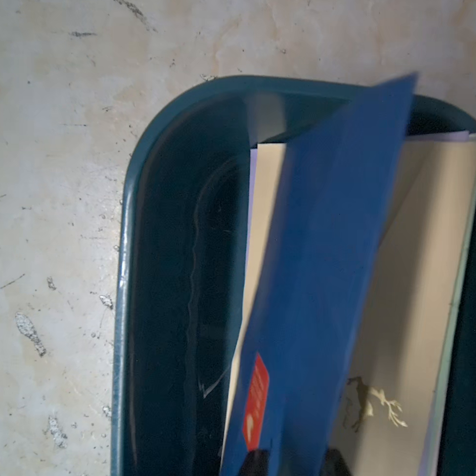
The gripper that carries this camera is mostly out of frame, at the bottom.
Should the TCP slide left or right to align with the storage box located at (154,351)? left
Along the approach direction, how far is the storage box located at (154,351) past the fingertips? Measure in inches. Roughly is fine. 3 inches
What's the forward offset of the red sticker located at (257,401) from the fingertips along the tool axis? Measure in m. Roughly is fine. 0.03 metres
